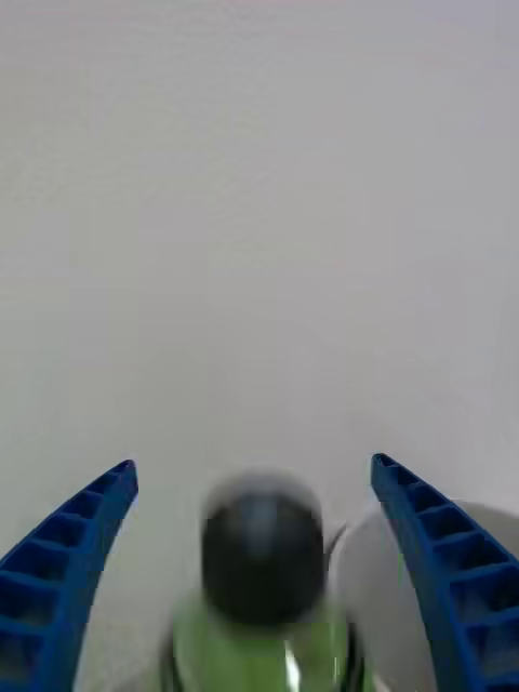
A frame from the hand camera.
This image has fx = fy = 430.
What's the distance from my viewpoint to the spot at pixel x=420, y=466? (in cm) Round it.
Roughly 39 centimetres
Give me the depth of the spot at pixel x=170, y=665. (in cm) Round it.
Roughly 25 centimetres
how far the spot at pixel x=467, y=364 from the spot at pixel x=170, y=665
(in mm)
Roughly 340 millimetres
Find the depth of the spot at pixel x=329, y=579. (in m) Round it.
Roughly 0.30 metres
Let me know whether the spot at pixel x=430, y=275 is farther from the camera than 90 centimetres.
No
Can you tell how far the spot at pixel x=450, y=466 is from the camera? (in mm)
Roughly 422 millimetres
